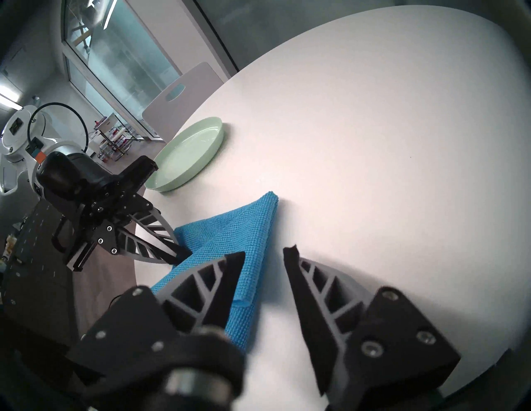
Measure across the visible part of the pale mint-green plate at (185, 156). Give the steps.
Actual span ~ 18.3 cm
Edges: (150, 188), (221, 122)
Span in the image = sqrt((221 - 150)**2 + (188 - 122)**2) = 97 px
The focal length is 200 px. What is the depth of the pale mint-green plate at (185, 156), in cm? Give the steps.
Distance = focal length * actual span / span in the image = 200 * 18.3 / 97 = 37.7 cm
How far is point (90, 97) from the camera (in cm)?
373.0
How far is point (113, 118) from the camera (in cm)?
382.4
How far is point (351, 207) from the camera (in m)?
0.16
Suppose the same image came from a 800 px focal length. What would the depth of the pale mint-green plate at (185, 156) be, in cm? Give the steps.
Distance = focal length * actual span / span in the image = 800 * 18.3 / 97 = 150.9 cm
